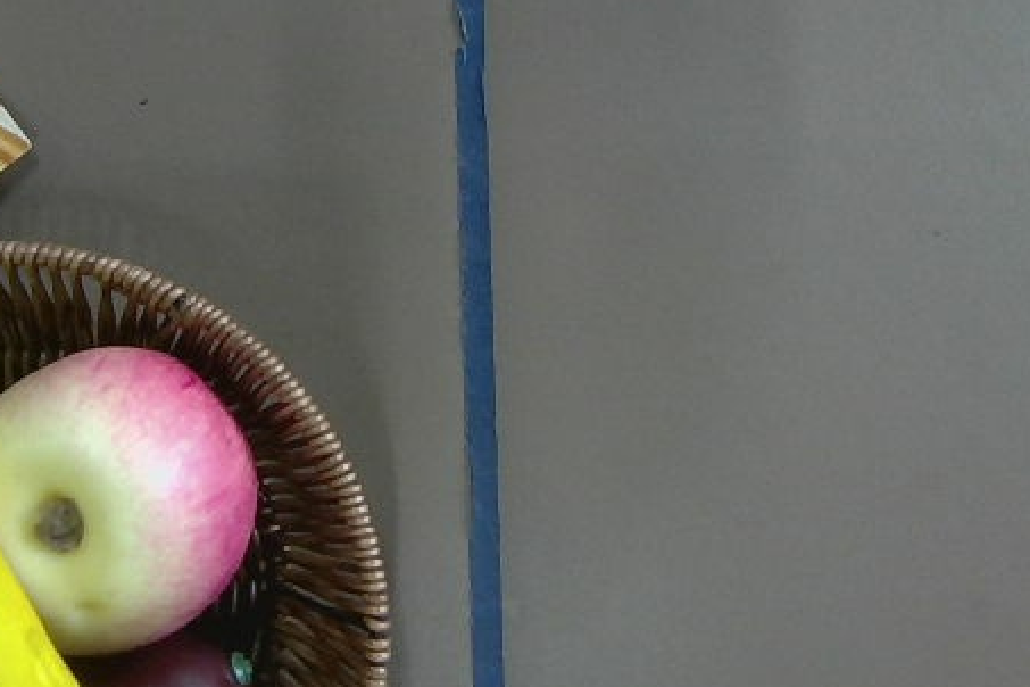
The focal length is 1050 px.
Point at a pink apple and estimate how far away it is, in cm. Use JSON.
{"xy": [108, 467], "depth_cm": 26.5}
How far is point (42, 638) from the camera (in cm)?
24.8
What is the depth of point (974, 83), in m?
0.344
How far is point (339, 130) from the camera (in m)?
0.349
